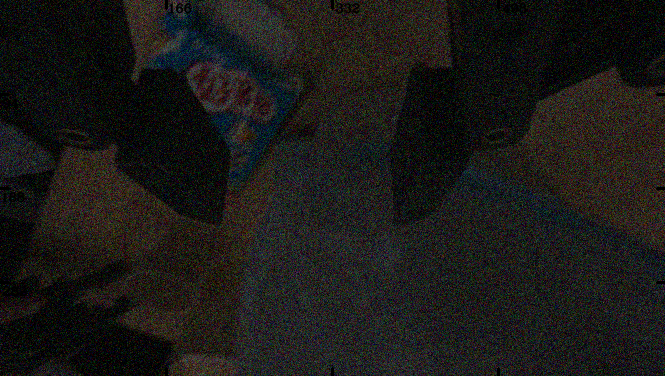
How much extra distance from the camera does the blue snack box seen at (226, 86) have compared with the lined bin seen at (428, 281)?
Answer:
The offset in depth of the blue snack box seen at (226, 86) relative to the lined bin seen at (428, 281) is 14.8 centimetres.
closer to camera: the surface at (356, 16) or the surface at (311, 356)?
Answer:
Between the surface at (311, 356) and the surface at (356, 16), the nearer to the camera turns out to be the surface at (311, 356).
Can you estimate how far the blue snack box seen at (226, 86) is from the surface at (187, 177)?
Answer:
The vector from the surface at (187, 177) to the blue snack box seen at (226, 86) has a length of 19.9 centimetres.
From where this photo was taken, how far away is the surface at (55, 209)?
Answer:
The z-distance from the camera to the surface at (55, 209) is 40.2 centimetres.
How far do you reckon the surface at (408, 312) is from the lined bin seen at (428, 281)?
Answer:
The surface at (408, 312) and the lined bin seen at (428, 281) are 1.5 centimetres apart.
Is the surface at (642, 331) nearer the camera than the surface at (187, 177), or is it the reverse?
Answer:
In the depth comparison of the surface at (642, 331) and the surface at (187, 177), the closer one is the surface at (187, 177).
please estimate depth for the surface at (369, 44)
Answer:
The estimated depth of the surface at (369, 44) from the camera is 26.9 centimetres.
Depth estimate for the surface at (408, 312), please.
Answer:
Judging by eye, the surface at (408, 312) is 11.1 centimetres from the camera.
